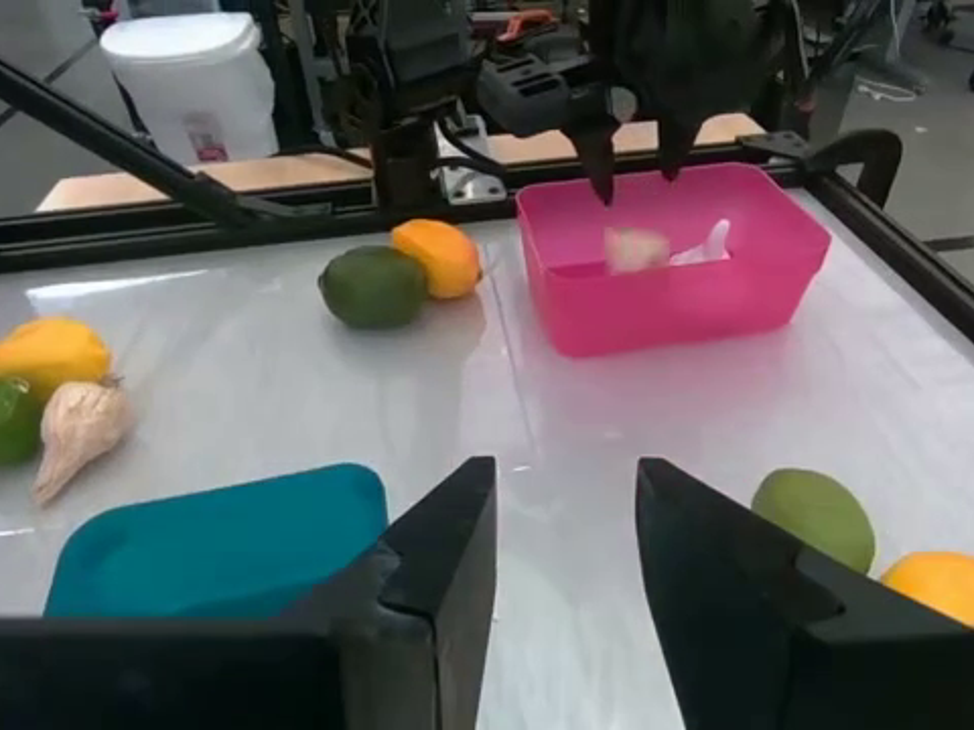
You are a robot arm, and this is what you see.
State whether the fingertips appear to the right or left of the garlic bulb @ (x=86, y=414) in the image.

right

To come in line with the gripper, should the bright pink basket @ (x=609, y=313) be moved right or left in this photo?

left

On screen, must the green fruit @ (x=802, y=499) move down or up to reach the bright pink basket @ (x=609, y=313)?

up

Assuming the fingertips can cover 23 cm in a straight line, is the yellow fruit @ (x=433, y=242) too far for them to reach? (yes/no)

yes

